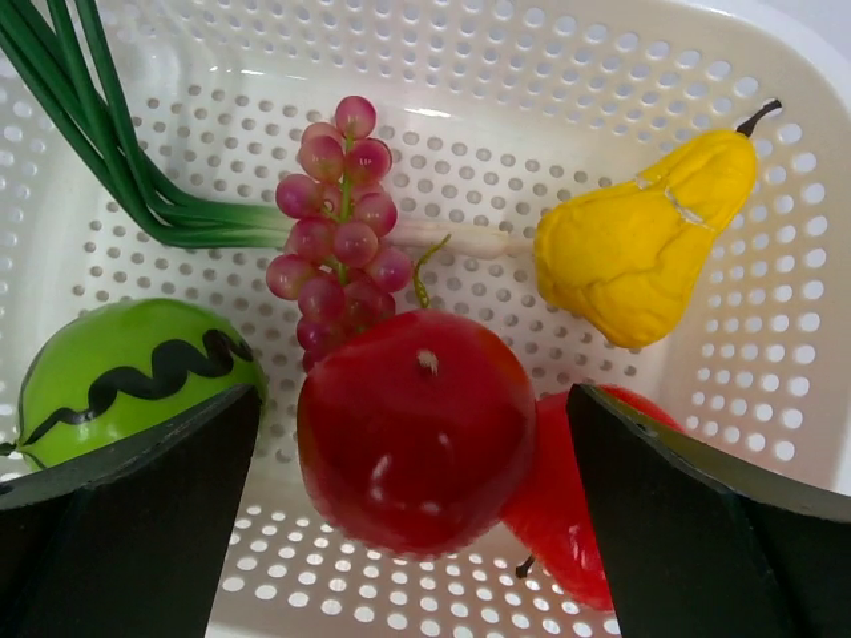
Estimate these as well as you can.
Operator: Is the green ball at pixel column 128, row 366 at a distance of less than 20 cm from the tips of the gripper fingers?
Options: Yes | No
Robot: Yes
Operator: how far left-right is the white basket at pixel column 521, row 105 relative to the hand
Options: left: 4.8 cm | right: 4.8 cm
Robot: right: 4.8 cm
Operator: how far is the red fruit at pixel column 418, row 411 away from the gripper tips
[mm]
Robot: 10 mm
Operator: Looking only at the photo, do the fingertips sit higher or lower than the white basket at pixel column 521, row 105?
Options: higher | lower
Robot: lower
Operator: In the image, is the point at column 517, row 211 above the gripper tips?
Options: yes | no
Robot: yes
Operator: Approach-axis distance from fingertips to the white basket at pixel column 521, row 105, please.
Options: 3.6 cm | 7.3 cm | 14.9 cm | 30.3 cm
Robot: 14.9 cm
